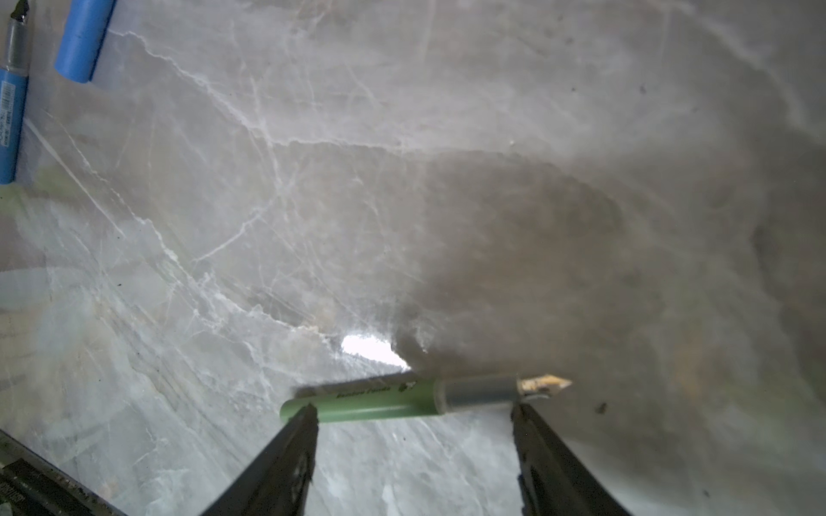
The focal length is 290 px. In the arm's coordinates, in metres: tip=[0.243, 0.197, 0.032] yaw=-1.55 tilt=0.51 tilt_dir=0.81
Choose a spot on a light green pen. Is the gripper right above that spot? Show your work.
Light green pen: at (384, 402)
Going straight down, the gripper lands at: (424, 395)
Error right in the image ≈ -0.016 m
Error up in the image ≈ -0.007 m
Image right, in the arm's axes = (cos(yaw), sin(yaw)) = (cos(-1.55), sin(-1.55)) = (0.021, -1.000)
Image up, in the arm's axes = (-sin(yaw), cos(yaw)) = (1.000, 0.021)
Move = error right * image right + error up * image up = -0.016 * (0.021, -1.000) + (-0.007) * (1.000, 0.021) = (-0.007, 0.016) m
New position = tip + move = (0.243, 0.197) + (-0.007, 0.016) = (0.236, 0.213) m
Length of the move = sqrt((-0.007)^2 + 0.016^2) = 0.017 m
Lined up (within 0.02 m)? 0.017 < 0.02, so yes
